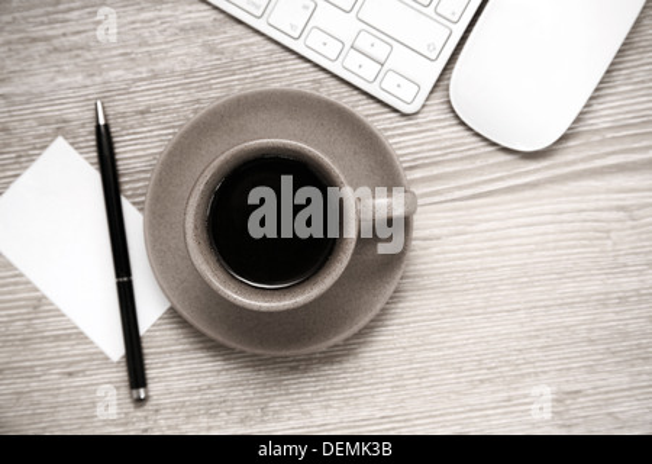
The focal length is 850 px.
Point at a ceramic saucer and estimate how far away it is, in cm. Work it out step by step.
Position in the image: (255, 126)
Opposite edges: (264, 92), (281, 353)
Apparent size = √((281 - 264)² + (353 - 92)²) = 262 px
True size ≈ 11.3 cm
Distance from the camera = focal length × true size / apparent size = 850 × 11.3 / 262 = 36.7 cm
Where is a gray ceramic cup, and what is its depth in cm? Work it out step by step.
Position in the image: (303, 287)
Opposite edges: (187, 238), (413, 212)
Apparent size = √((413 - 187)² + (238 - 212)²) = 227 px
True size ≈ 9.0 cm
Distance from the camera = focal length × true size / apparent size = 850 × 9.0 / 227 = 33.7 cm
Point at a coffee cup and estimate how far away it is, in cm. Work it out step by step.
Position in the image: (277, 250)
Opposite edges: (187, 235), (416, 203)
Apparent size = √((416 - 187)² + (235 - 203)²) = 231 px
True size ≈ 9.9 cm
Distance from the camera = focal length × true size / apparent size = 850 × 9.9 / 231 = 36.4 cm
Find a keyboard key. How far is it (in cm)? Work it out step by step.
Position in the image: (361, 65)
Opposite edges: (347, 55), (377, 76)
Apparent size = √((377 - 347)² + (76 - 55)²) = 37 px
True size ≈ 1.6 cm
Distance from the camera = focal length × true size / apparent size = 850 × 1.6 / 37 = 36.8 cm
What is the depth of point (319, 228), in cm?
37.3
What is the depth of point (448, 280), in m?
0.391
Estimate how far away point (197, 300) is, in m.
0.369
